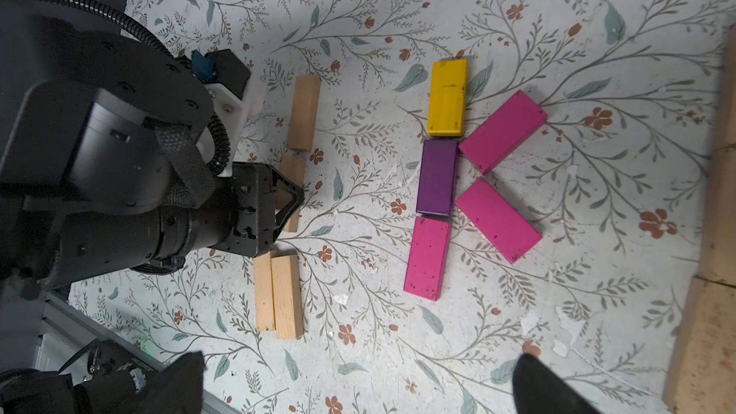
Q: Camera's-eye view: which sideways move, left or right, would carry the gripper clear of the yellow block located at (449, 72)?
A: Left.
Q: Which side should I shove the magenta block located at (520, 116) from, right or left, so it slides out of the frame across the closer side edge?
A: Left.
